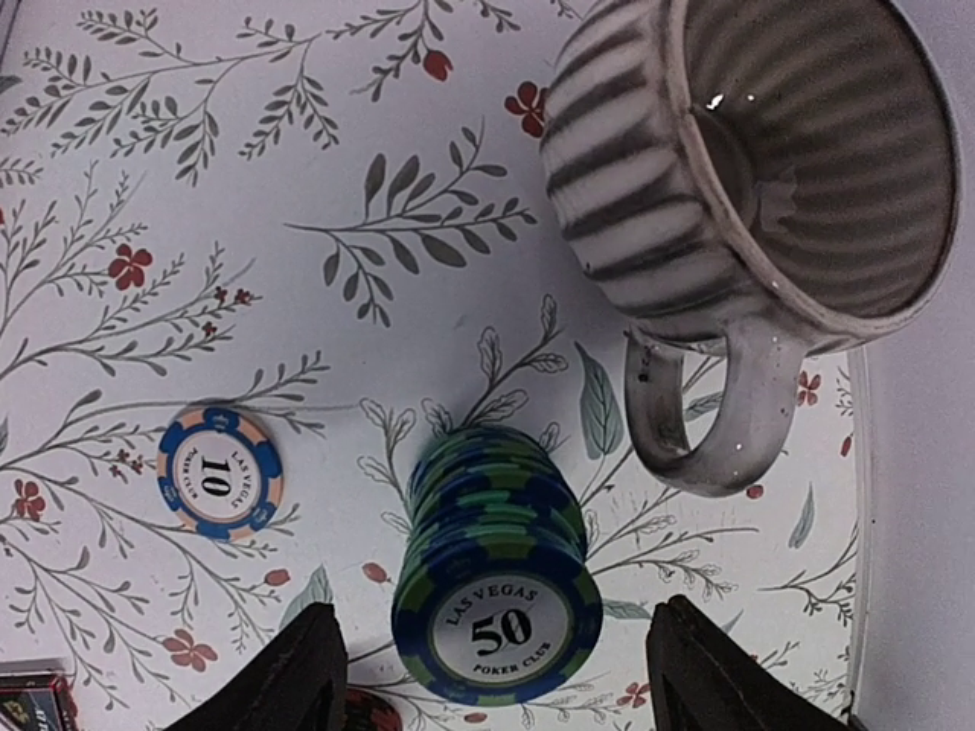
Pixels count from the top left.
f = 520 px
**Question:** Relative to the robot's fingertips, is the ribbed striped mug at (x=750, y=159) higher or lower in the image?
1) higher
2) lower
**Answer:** 1

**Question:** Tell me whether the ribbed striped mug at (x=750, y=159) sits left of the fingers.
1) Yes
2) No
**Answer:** 2

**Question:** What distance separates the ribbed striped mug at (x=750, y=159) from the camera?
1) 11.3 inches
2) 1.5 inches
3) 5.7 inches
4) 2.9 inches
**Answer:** 3

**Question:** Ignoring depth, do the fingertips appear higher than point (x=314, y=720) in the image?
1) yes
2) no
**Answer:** 1

